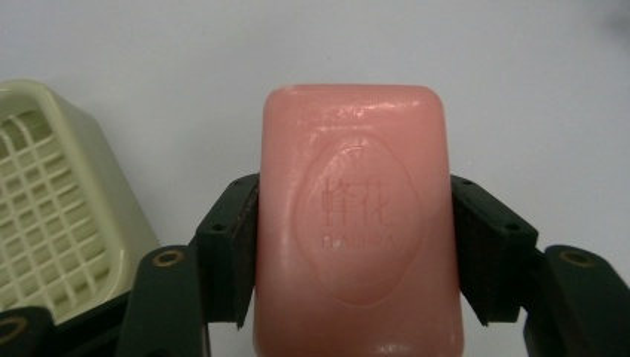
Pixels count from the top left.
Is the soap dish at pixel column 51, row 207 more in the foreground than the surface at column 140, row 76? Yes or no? Yes.
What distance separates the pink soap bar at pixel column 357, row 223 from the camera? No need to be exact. 7 cm.
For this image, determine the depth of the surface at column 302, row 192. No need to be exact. 7 cm.
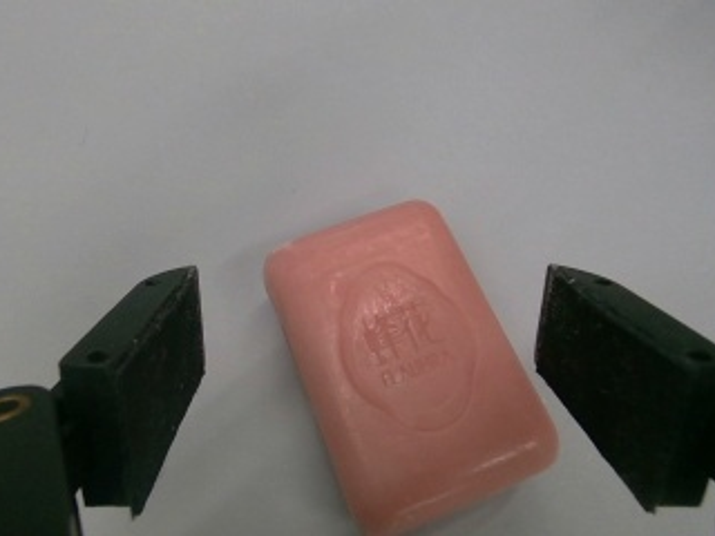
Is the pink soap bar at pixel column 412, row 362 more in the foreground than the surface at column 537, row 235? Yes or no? Yes.
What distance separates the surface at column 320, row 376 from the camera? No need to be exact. 12 cm.
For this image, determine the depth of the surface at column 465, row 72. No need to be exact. 19 cm.
